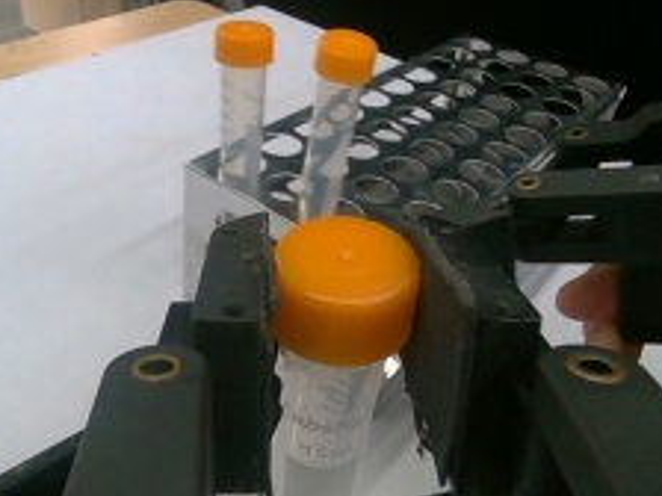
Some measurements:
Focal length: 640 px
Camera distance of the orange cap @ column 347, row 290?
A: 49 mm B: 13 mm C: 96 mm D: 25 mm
C
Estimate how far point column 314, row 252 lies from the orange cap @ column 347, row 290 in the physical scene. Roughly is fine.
11 mm
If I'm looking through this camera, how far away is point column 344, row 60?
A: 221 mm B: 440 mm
A
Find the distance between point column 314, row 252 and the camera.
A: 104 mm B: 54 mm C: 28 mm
A
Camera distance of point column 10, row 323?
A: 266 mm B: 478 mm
A
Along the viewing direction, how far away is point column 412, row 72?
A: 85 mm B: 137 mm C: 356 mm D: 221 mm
C
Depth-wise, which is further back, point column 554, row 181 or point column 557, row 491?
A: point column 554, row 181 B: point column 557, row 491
A
